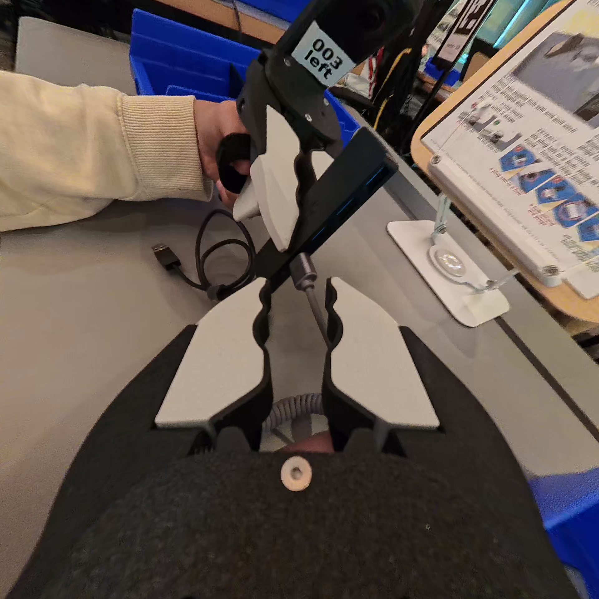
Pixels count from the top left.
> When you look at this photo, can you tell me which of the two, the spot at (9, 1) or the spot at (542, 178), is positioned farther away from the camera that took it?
the spot at (9, 1)
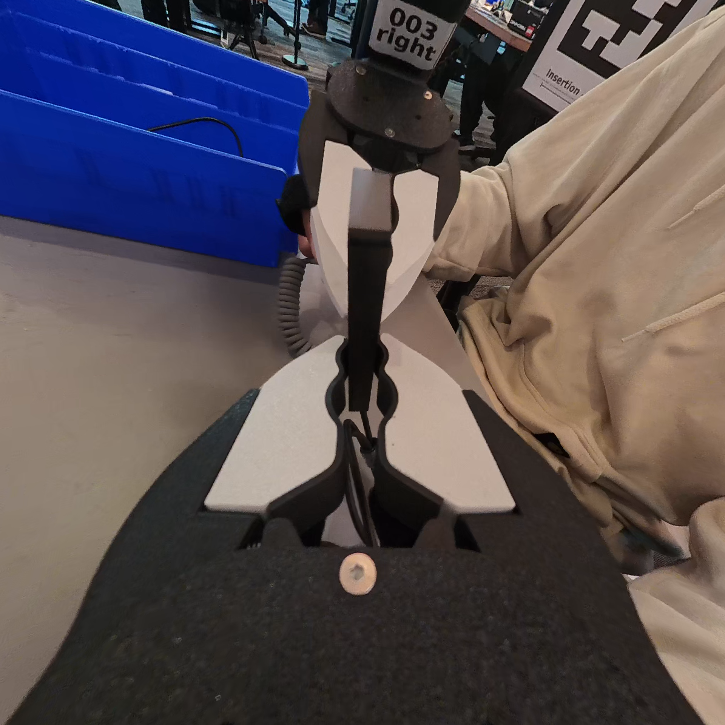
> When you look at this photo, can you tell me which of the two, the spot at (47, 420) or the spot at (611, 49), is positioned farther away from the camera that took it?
the spot at (611, 49)
